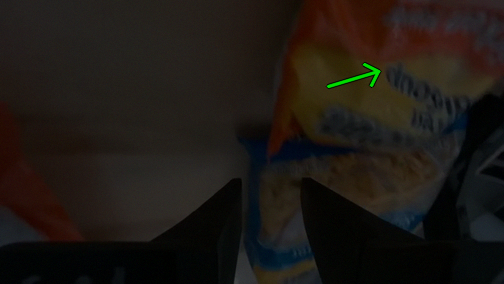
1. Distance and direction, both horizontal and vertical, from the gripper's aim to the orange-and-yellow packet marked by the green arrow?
Right: 0.031 meters; up: 0.048 meters
